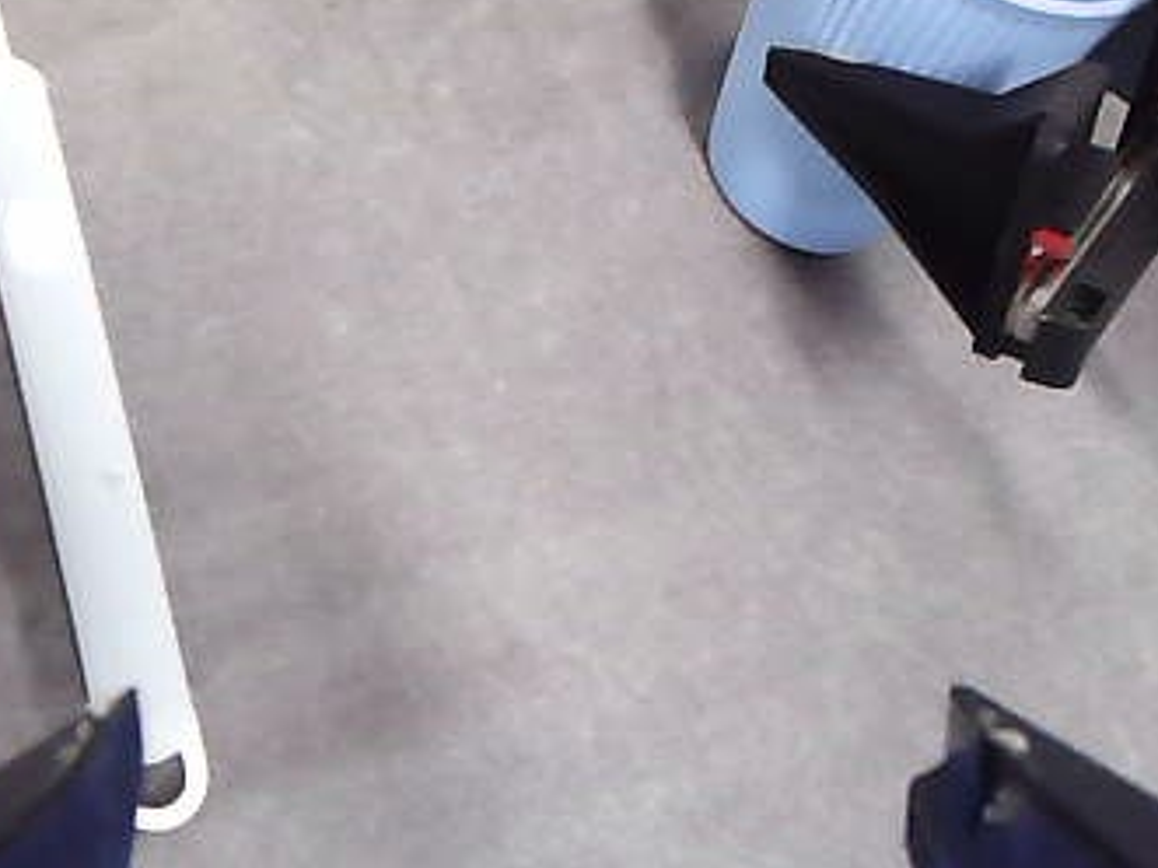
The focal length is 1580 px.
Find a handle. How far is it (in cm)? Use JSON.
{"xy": [50, 309], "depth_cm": 32.6}
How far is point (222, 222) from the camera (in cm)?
37.0
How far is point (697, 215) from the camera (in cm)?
41.8
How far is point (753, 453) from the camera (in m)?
0.393
